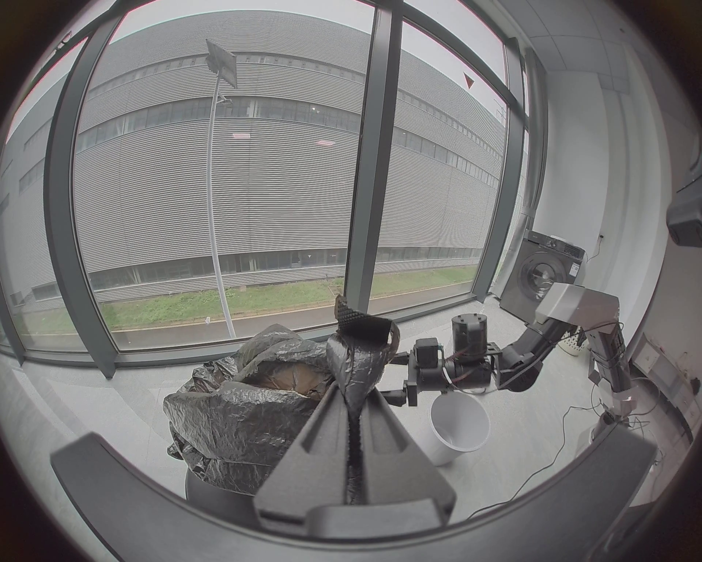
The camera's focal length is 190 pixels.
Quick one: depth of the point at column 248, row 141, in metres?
about 0.571 metres
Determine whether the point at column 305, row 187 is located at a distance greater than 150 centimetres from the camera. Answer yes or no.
no
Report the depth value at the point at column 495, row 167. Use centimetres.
about 123.3 centimetres
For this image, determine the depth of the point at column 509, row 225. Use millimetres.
about 1388 millimetres
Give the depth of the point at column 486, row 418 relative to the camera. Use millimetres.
about 455 millimetres
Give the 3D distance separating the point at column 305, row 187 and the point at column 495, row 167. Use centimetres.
about 163.2 centimetres
